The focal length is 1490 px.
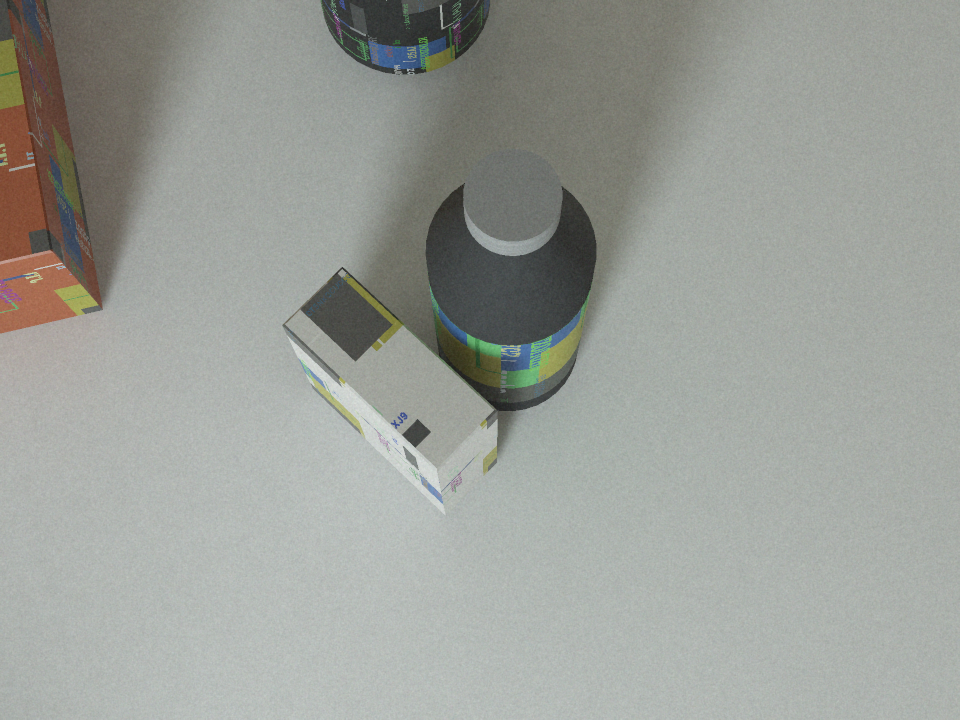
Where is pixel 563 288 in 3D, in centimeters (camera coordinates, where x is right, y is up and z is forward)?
(2.7, 2.3, 48.4)

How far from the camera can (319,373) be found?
1.781 feet

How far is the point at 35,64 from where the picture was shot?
1.946 feet

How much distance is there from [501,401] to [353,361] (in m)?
0.09

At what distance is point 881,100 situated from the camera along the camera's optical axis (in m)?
0.64

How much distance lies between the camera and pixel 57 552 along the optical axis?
0.59 meters

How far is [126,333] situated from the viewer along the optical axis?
0.61 m

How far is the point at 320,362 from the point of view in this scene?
51.4 cm

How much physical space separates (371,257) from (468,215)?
176 millimetres

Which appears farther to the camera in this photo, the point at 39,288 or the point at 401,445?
the point at 39,288

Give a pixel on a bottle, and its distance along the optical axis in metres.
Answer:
(511, 279), 0.472 metres

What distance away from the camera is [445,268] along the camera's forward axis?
48.6 cm

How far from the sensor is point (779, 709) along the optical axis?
1.871ft

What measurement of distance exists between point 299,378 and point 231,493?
5.4 cm

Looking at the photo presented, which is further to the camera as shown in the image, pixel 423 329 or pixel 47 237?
pixel 423 329

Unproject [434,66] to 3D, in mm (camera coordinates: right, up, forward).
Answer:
(-19, 124, 632)

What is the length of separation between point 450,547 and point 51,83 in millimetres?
253

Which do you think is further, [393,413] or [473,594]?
[473,594]
